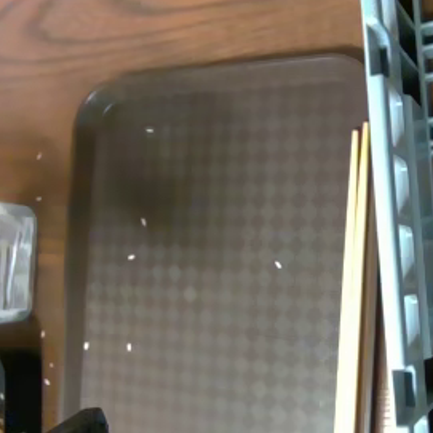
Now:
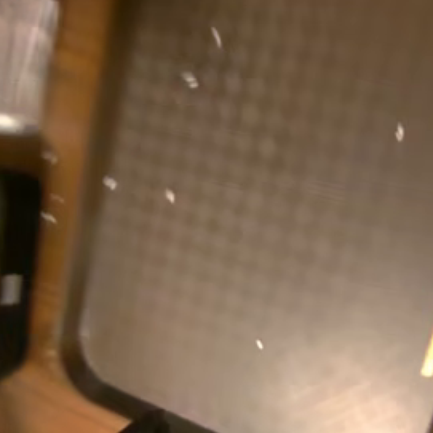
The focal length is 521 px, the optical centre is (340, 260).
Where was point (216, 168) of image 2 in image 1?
[157, 318]
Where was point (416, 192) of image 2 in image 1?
[300, 307]
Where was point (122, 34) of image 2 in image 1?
[80, 232]
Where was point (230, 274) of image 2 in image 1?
[180, 400]
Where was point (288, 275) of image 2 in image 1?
[222, 393]
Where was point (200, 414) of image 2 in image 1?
out of view
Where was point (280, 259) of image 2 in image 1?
[214, 381]
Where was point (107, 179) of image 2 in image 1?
[85, 344]
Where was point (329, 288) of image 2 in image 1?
[254, 397]
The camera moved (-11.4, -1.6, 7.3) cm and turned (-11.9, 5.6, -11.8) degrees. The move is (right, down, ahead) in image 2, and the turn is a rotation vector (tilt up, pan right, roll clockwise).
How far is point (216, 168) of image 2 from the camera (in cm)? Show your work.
Same point in image 1: (157, 318)
Lens distortion: small
With the camera's turn undone = (157, 318) rotated by (11.9, -5.6, 11.8) degrees = (99, 164)
Disparity in x = 99 − 216 = -117 px
Pixels from centre = 99 − 340 = -241 px
Depth = (focal length × move right − pixels from centre × move ahead) / disparity = (521 × (-11.4) − (-241) × 7.3) / (-117) = (-5939.4 − (-1759.3)) / (-117) = -4180.1 / (-117) = 35.7 cm
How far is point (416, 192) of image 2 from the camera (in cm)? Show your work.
Same point in image 1: (300, 307)
Lens distortion: small
With the camera's turn undone = (300, 307) rotated by (11.9, -5.6, 11.8) degrees = (250, 184)
Disparity in x = 250 − 416 = -166 px
Pixels from centre = 250 − 340 = -90 px
Depth = (focal length × move right − pixels from centre × move ahead) / disparity = (521 × (-11.4) − (-90) × 7.3) / (-166) = (-5939.4 − (-657)) / (-166) = -5282.4 / (-166) = 31.8 cm
